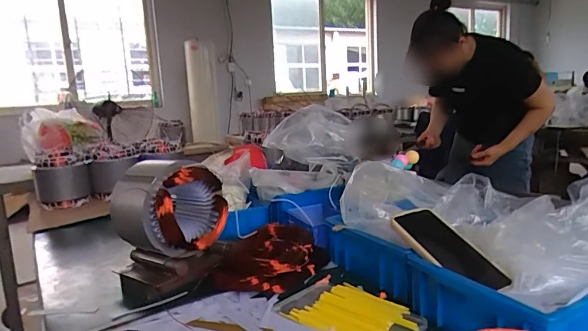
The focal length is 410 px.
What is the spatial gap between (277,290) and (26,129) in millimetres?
1716

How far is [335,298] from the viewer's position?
597mm

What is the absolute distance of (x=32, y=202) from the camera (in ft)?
4.490

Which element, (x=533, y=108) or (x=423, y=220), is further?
(x=533, y=108)

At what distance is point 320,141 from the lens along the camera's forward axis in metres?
1.028

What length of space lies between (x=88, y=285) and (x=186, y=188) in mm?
695

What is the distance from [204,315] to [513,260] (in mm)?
411

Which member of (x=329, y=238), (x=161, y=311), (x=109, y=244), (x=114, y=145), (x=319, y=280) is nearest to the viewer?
(x=161, y=311)

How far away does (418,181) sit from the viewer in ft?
2.484

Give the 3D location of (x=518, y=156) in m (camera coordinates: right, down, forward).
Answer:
(0.923, -0.035, 1.700)

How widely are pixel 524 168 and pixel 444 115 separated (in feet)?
1.402

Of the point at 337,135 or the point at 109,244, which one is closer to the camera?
the point at 337,135

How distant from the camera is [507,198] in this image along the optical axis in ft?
2.190

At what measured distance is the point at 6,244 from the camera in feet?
5.153

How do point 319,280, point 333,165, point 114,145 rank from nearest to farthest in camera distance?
point 319,280 < point 333,165 < point 114,145

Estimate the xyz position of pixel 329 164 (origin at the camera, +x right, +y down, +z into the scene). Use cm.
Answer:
(8.3, -0.3, 96.3)

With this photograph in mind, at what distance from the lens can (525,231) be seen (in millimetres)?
485

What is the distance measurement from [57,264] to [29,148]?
972 millimetres

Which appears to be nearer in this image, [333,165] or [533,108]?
[333,165]

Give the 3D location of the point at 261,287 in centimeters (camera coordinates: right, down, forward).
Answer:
(-4.9, 18.2, 61.7)

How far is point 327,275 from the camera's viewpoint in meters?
0.672

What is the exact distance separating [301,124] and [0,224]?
4.102 feet

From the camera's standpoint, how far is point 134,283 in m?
0.670
